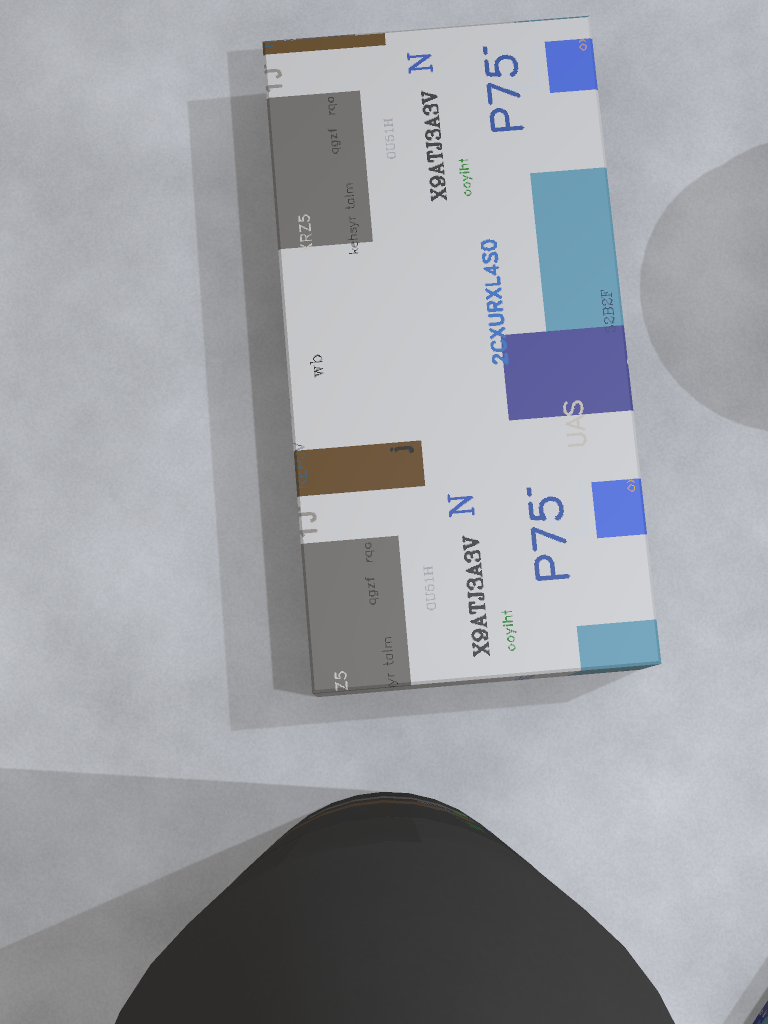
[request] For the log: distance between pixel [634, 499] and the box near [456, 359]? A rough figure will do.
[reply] 6cm
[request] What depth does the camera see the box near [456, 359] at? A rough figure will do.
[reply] 43cm
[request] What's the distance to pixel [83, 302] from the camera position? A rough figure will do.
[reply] 47cm
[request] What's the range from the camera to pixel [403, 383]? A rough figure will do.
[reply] 43cm
